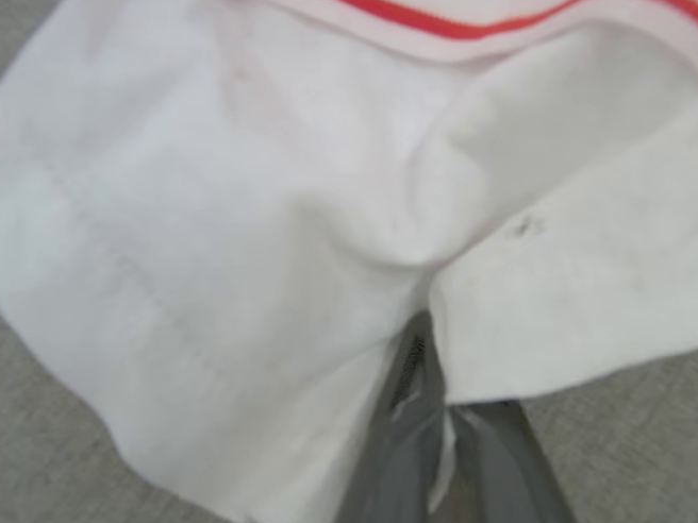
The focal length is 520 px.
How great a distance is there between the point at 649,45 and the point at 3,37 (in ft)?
0.447

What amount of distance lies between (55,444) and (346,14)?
95mm

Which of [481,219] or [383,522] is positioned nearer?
[383,522]

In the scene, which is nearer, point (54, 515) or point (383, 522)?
point (383, 522)

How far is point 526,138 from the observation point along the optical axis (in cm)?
8.1

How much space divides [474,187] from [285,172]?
1.22 inches

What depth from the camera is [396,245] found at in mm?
85

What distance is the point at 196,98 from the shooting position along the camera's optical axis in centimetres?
9.5

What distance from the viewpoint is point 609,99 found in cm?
7.6

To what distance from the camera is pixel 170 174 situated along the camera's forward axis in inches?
3.60

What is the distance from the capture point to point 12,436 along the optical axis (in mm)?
107

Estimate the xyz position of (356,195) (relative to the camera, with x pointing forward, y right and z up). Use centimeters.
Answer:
(8.8, 0.1, 1.1)

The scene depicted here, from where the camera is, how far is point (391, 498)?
6.2 cm

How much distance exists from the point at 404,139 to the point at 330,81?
18mm

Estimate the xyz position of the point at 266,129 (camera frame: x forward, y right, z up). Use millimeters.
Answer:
(94, -14, 23)

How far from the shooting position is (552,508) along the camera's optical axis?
0.192 feet

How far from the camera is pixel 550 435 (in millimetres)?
85

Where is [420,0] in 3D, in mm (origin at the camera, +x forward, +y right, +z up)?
(97, 13, 49)

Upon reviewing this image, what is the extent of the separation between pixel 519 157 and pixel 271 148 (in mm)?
41

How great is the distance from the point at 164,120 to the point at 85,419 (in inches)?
2.17
